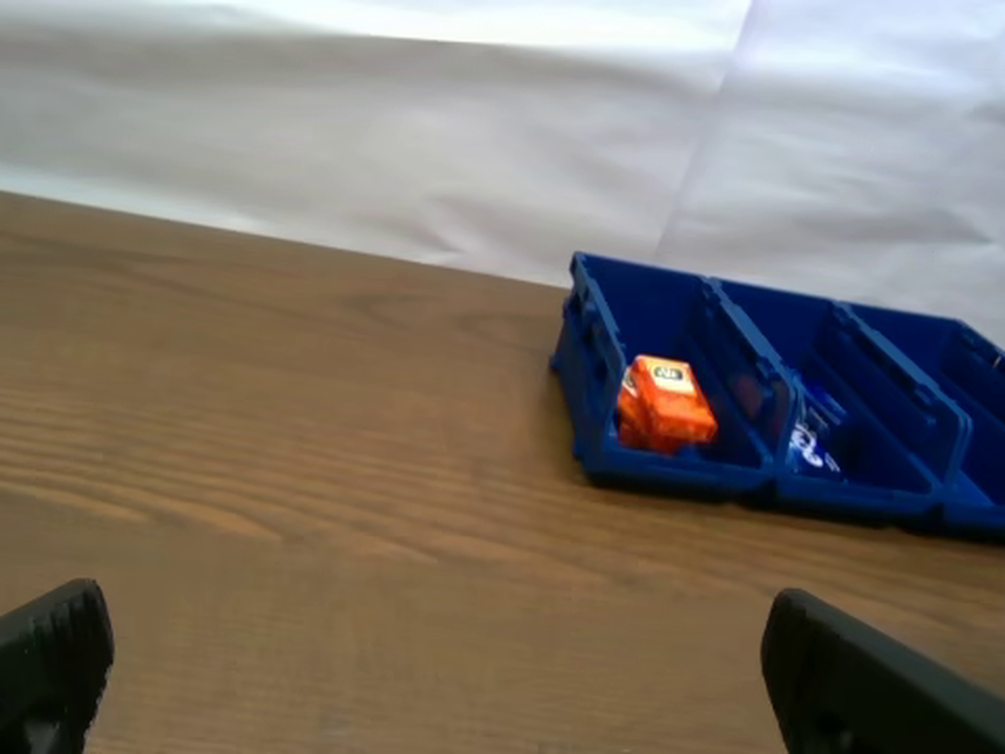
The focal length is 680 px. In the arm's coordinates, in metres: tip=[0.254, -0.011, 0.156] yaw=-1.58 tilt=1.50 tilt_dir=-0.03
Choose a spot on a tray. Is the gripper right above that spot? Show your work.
Tray: at (941, 493)
Going straight down, the gripper lands: below the image
Offset right in the image: about 0.301 m
Offset up in the image: about 0.241 m
Image right, in the arm's axes = (cos(yaw), sin(yaw)) = (cos(-1.58), sin(-1.58)) = (-0.009, -1.000)
Image up, in the arm's axes = (-sin(yaw), cos(yaw)) = (1.000, -0.009)
Move = offset right * image right + offset up * image up = 0.301 * (-0.009, -1.000) + 0.241 * (1.000, -0.009) = (0.238, -0.303) m
New position = tip + move = (0.254, -0.011) + (0.238, -0.303) = (0.492, -0.314) m
Length of the move = sqrt(0.238^2 + (-0.303)^2) = 0.385 m
Lined up (within 0.02 m)? 0.385 >= 0.02, so no
